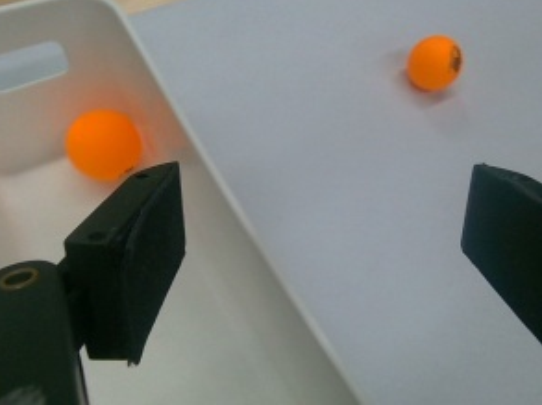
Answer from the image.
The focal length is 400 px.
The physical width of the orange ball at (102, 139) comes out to 4cm.
